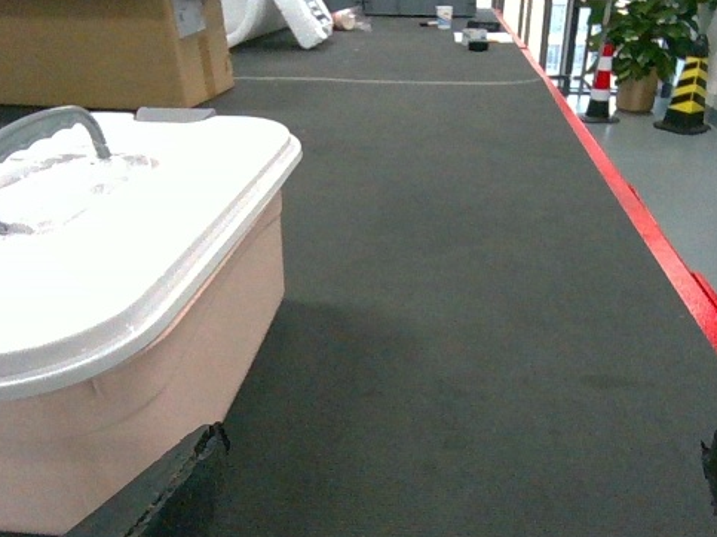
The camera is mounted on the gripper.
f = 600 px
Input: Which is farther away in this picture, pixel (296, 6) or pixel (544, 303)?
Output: Pixel (296, 6).
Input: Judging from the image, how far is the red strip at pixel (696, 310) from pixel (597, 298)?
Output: 9.1 centimeters.
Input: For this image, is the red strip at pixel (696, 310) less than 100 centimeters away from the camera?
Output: Yes.
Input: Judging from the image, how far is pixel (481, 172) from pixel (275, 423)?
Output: 59.1 centimeters.
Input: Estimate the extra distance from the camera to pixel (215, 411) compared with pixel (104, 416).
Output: 11.3 centimeters.
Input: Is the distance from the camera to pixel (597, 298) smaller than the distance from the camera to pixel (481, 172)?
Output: Yes.
